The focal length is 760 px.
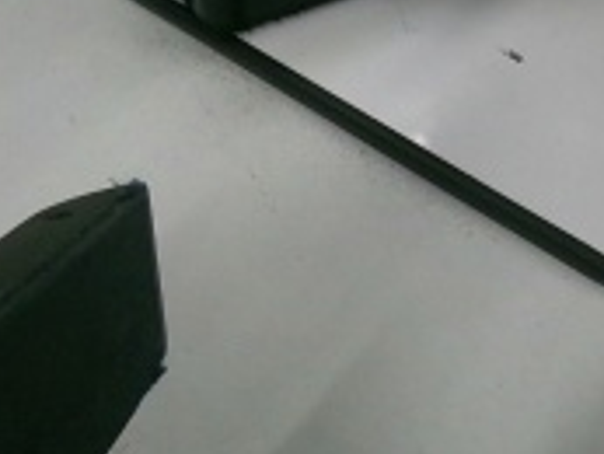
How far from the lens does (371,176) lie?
6.21 inches

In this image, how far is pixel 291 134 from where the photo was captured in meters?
0.17

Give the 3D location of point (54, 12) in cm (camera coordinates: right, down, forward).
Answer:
(-5.6, -5.1, 18.8)

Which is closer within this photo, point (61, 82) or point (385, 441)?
point (385, 441)

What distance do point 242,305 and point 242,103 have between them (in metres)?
0.05

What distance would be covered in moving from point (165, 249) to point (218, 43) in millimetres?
52

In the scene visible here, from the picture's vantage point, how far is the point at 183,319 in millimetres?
144

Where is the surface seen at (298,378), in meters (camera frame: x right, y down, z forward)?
(0.000, 0.026, 0.137)

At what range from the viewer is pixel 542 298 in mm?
140

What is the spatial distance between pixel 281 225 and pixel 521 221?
0.05 metres

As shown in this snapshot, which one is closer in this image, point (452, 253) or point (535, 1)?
point (452, 253)

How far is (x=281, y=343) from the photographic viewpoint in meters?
0.14

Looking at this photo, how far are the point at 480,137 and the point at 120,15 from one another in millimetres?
90

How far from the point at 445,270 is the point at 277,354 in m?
0.03

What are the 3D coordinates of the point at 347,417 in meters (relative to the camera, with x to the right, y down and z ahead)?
(0.008, 0.032, 0.132)

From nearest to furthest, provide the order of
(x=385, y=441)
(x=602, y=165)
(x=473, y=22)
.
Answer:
1. (x=385, y=441)
2. (x=602, y=165)
3. (x=473, y=22)

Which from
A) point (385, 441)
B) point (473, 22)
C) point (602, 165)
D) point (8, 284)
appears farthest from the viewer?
point (473, 22)

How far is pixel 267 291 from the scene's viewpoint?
0.15 meters

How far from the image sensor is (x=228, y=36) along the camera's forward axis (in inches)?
6.93

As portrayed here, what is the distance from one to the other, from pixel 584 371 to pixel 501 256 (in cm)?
2.7

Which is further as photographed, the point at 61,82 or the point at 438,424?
the point at 61,82

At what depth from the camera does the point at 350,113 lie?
0.16 m

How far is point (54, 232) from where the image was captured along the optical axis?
3.00 inches
